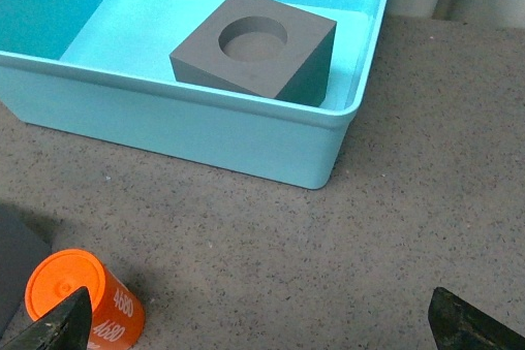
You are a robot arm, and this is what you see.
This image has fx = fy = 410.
* **measured fingertip distance to the orange cylinder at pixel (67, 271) (cm):** 15.6
